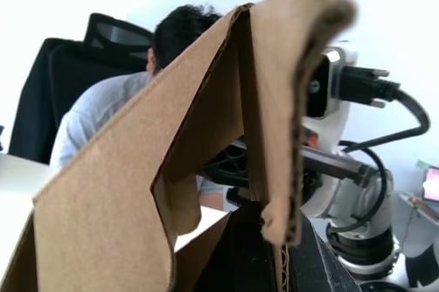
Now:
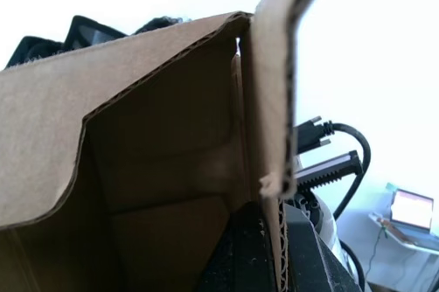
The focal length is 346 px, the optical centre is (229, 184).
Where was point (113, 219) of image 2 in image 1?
hidden
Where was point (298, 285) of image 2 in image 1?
on the gripper
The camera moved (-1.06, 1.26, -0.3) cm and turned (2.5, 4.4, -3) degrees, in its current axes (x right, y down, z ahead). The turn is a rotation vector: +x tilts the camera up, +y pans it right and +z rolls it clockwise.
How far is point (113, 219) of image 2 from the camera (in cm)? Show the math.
In image 1: hidden, so can't triangulate
Depth by eye ≈ 16.4 cm
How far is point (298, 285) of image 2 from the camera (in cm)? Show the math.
In image 1: it moves with the camera, so can't triangulate
Depth by eye ≈ 6.4 cm
